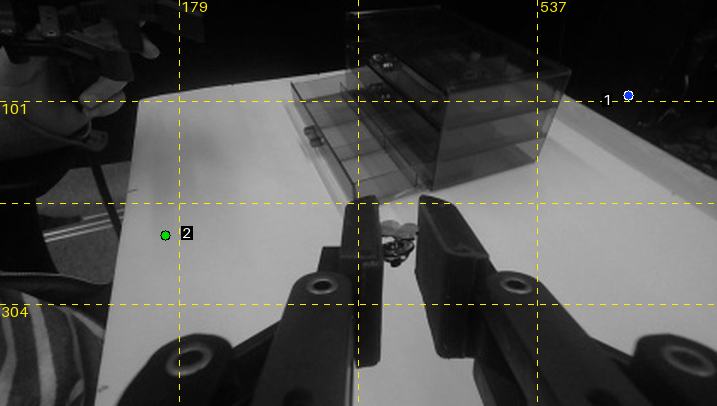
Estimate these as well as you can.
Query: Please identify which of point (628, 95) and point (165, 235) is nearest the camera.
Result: Point (165, 235) is closer.
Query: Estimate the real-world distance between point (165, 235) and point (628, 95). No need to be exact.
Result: Looks like 170 centimetres.
